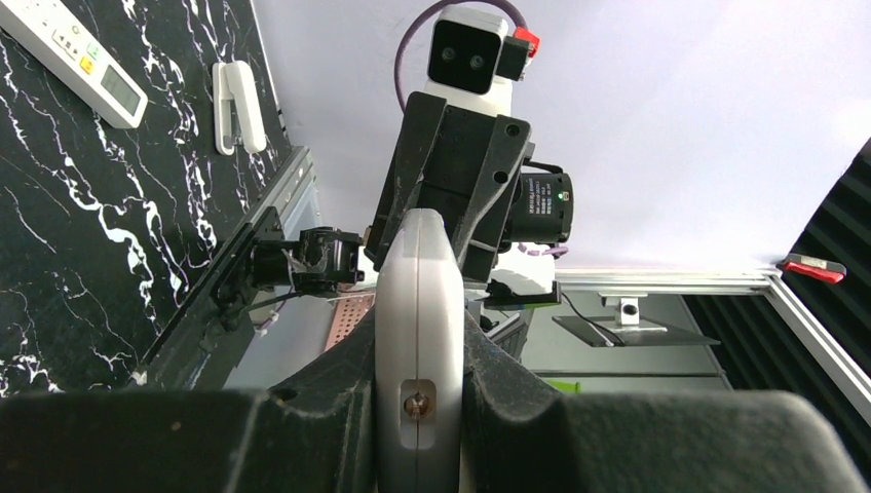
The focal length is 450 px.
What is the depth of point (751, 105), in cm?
69.4
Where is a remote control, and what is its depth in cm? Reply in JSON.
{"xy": [40, 23], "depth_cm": 28.2}
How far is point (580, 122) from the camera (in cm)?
73.8
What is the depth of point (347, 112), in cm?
76.3
